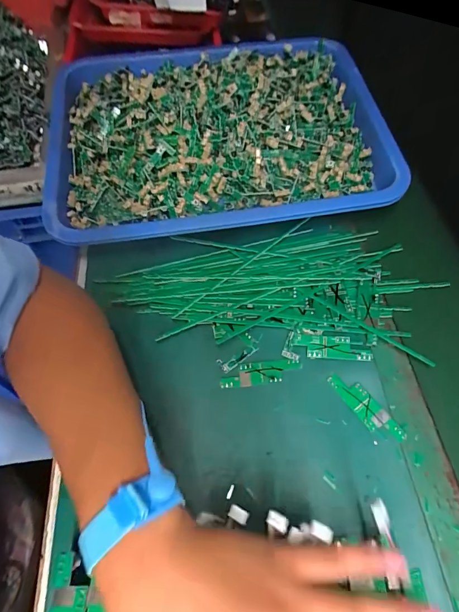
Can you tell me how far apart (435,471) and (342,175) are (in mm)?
342

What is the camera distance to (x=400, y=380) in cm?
37.4

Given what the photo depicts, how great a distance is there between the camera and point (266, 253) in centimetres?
44.3

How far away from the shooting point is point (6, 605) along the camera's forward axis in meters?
0.29

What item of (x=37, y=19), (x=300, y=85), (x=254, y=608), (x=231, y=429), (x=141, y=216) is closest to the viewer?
(x=254, y=608)

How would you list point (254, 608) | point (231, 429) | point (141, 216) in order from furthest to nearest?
point (141, 216) → point (231, 429) → point (254, 608)

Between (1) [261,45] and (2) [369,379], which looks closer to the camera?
(2) [369,379]

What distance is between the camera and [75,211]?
17.70 inches

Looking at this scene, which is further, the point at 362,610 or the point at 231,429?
the point at 231,429

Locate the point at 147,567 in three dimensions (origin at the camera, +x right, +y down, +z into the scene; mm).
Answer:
(-44, 140, 201)

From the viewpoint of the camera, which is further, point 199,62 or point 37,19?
point 37,19

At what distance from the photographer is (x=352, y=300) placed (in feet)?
1.35

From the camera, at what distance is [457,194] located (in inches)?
27.31

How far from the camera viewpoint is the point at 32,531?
0.32 meters

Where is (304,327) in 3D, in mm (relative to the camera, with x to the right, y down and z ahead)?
(79, 23, 396)

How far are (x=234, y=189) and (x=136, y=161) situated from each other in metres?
0.12

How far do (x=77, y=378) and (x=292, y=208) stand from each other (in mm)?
288

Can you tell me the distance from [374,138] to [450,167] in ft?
0.72

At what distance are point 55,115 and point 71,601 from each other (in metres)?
0.55

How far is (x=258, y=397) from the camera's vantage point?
36.5 centimetres

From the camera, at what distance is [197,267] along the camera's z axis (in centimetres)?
43.5

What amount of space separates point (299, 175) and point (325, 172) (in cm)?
4.4

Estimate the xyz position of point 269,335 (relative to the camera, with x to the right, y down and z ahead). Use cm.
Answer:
(4.2, 3.2, 39.8)
